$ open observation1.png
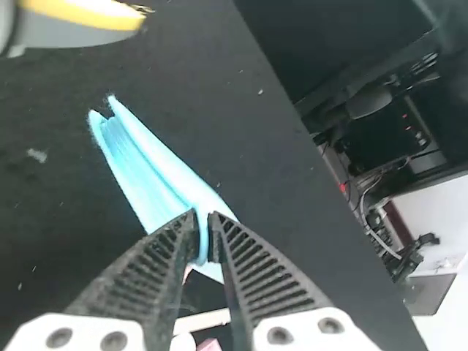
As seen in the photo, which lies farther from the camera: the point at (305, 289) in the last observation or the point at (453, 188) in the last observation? The point at (453, 188) in the last observation
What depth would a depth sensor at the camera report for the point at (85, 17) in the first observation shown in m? 0.144 m
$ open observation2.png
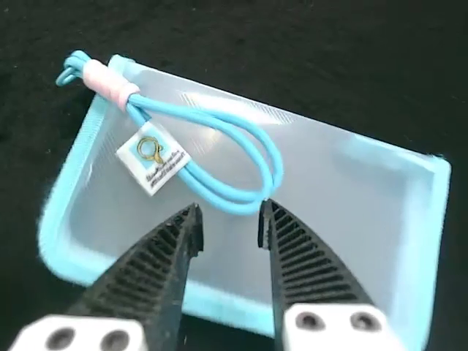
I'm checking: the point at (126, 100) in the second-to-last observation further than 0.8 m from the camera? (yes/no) No
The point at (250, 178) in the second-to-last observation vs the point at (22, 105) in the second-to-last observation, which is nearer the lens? The point at (22, 105) in the second-to-last observation
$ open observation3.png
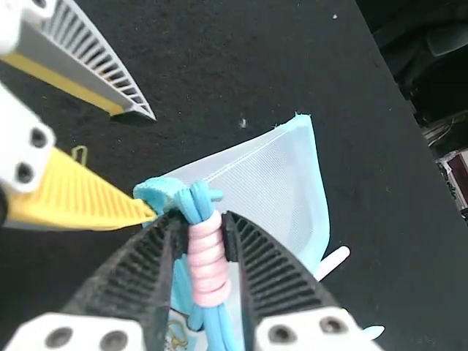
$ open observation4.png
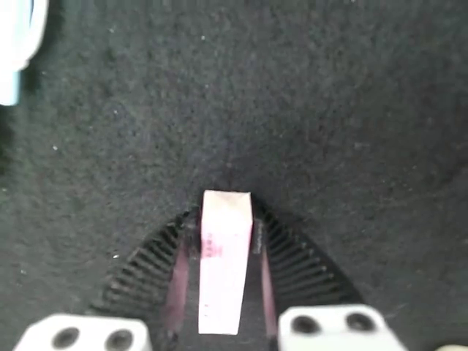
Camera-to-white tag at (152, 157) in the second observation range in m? 0.175 m
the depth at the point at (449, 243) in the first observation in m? 1.609 m
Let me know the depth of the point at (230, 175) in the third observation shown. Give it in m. 0.267 m
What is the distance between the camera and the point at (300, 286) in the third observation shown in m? 0.092 m
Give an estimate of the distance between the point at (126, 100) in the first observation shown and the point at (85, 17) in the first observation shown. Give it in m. 0.223 m
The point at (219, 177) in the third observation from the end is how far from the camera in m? 0.207 m
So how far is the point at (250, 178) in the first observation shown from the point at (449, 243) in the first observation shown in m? 1.617 m
